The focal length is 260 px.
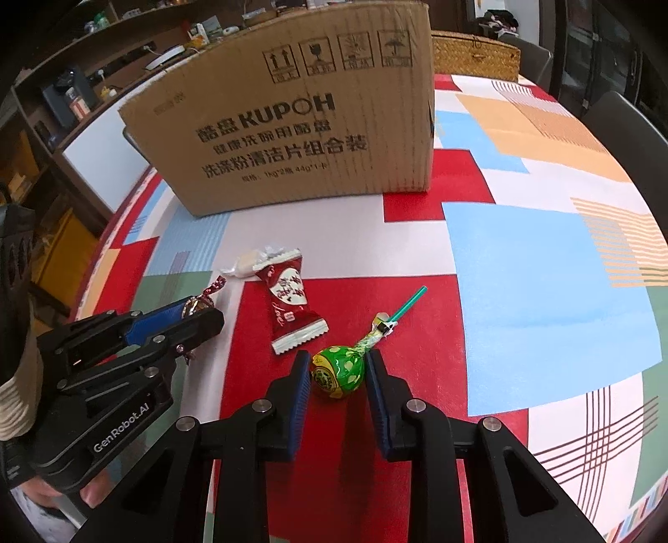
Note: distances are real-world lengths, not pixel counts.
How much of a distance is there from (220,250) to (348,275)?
0.12 meters

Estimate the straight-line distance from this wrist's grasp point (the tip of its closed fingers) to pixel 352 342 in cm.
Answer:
2.3

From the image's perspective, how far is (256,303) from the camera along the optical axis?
0.580 ft

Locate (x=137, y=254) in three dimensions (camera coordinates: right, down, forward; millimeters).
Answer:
(-250, -41, 247)

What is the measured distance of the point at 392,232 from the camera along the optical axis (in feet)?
0.60

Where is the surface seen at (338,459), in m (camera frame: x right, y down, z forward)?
(0.000, 0.094, 0.119)

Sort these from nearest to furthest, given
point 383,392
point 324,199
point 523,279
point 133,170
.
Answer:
point 383,392 → point 523,279 → point 324,199 → point 133,170

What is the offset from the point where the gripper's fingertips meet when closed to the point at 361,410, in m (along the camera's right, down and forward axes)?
(0.012, 0.031, 0.001)

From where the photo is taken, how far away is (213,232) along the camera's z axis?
226mm

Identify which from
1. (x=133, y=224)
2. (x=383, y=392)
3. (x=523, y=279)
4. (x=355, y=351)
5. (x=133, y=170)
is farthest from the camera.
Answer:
(x=133, y=170)

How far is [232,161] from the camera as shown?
0.565 ft

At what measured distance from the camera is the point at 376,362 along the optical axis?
0.11 meters

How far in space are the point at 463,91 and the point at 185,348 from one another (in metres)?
0.50

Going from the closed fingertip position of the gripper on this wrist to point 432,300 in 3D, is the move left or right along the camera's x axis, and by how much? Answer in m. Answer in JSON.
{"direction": "right", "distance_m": 0.057}

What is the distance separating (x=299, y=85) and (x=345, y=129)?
44 mm

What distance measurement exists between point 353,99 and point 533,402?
0.21 metres

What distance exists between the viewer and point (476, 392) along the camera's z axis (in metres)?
0.12

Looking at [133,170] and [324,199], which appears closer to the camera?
[324,199]

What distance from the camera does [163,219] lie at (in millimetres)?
265

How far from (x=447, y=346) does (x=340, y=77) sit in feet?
0.55

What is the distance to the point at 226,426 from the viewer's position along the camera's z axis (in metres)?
0.07

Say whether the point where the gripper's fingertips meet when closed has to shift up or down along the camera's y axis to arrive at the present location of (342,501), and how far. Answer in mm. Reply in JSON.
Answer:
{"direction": "down", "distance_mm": 82}

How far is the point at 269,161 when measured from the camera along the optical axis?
174mm

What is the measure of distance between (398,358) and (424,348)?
0.053 ft

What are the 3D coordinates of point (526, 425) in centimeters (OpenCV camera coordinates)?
(10.9, 8.0, 10.3)

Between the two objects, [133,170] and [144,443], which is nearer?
[144,443]

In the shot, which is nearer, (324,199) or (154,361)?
(154,361)
